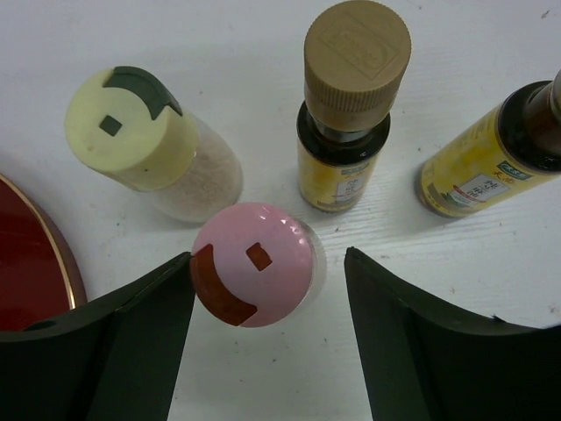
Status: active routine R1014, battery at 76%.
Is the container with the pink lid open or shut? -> Shut
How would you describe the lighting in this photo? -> The lighting is rather dim and soft, leaving the white surface looking greyish.
Please determine whether the pink-capped bottle at (255, 264) is closer to the camera than point (438, 393). -> Nope
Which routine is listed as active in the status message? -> The active routine is R1014.
closer one? point (433, 108) / the cream-capped bottle at (132, 132) -> The cream-capped bottle at (132, 132)
quick q: point (269, 212) under 6 centimeters from the cam? -> Nope
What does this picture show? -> A view from above of a black gripper reaching toward several capped bottles and shakers on a white surface, with part of a dark red round object at the left edge.
How far from the pink-capped bottle at (255, 264) is point (438, 393)? No need to be exact. -> 8 centimeters
